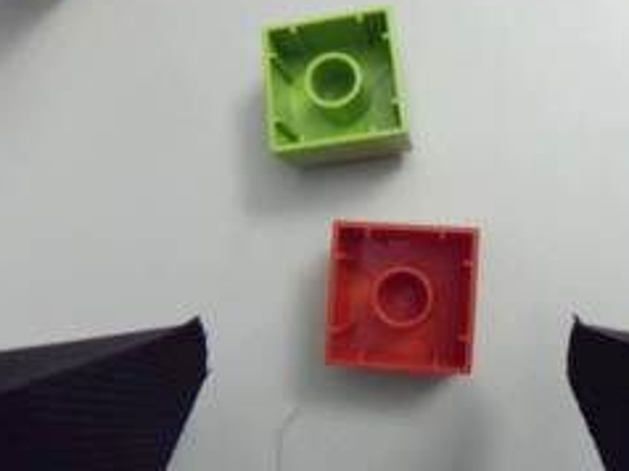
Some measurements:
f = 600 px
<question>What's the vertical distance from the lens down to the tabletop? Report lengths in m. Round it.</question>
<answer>0.15</answer>
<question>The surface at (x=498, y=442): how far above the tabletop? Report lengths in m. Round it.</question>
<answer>0.00</answer>
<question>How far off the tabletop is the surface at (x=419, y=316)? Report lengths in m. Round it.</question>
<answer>0.02</answer>
